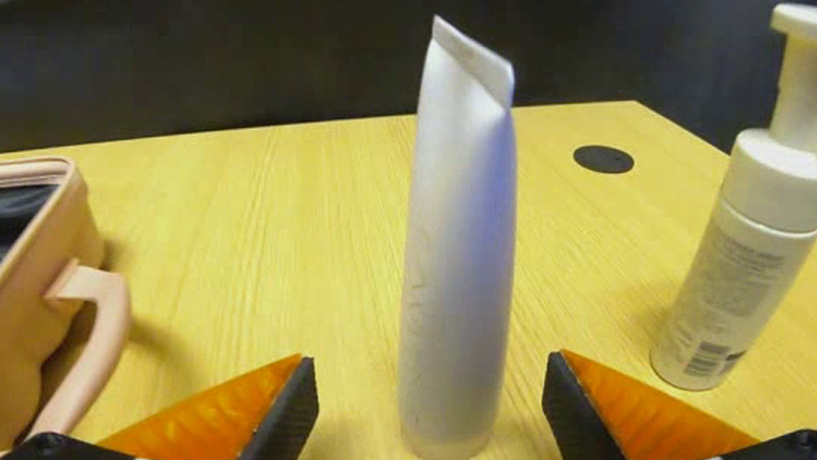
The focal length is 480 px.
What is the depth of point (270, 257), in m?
0.269
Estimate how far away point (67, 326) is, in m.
0.171
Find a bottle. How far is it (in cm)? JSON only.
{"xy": [784, 162], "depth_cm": 13.0}
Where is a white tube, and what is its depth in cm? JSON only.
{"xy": [455, 302], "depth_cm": 11.4}
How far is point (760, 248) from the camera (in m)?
0.140
